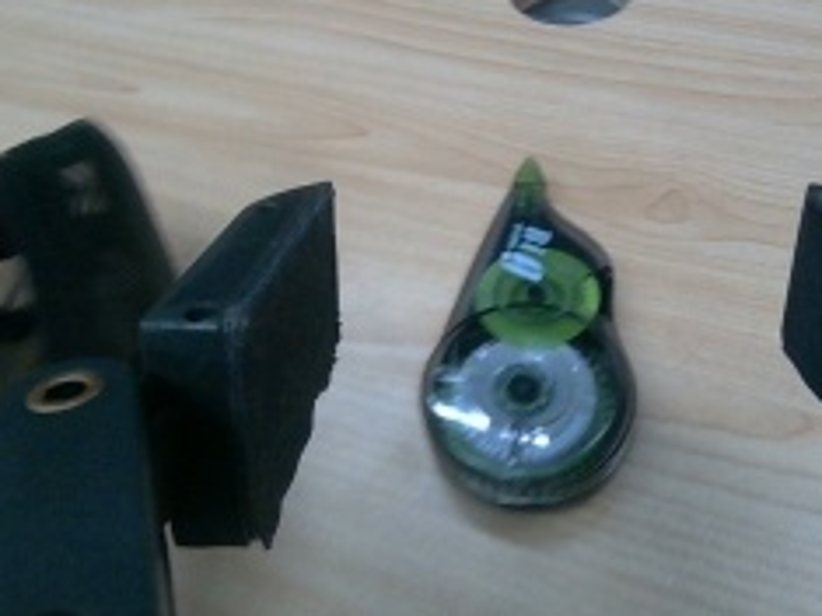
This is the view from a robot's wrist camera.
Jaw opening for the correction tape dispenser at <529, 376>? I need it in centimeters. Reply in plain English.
A gripper closing on the correction tape dispenser at <529, 376> needs an opening of about 4.7 cm.
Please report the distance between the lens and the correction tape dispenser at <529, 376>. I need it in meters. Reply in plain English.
The estimated depth of the correction tape dispenser at <529, 376> from the camera is 0.175 m.
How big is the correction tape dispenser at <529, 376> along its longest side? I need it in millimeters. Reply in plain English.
The physical length of the correction tape dispenser at <529, 376> comes to roughly 68 mm.
